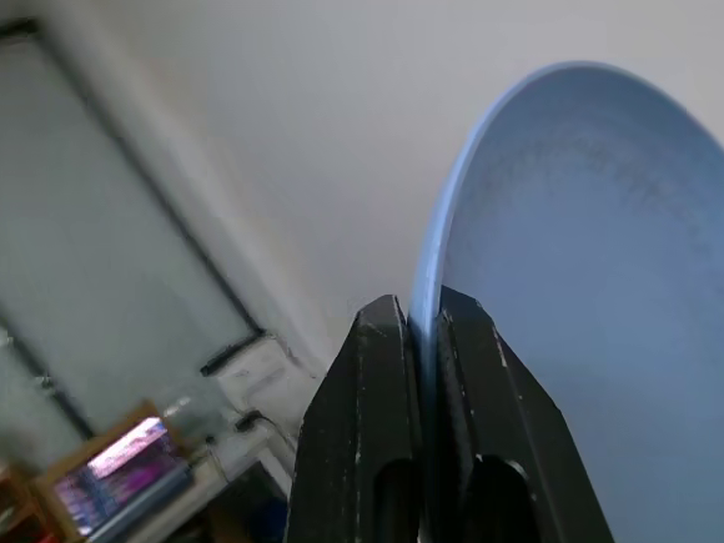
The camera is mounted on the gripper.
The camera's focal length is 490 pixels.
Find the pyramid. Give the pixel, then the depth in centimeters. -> I can't find the pyramid in this picture.
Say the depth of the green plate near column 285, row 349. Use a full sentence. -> This photo doesn't show any green plate.
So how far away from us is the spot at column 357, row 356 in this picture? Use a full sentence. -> From the lens, the spot at column 357, row 356 is about 7.0 cm away.
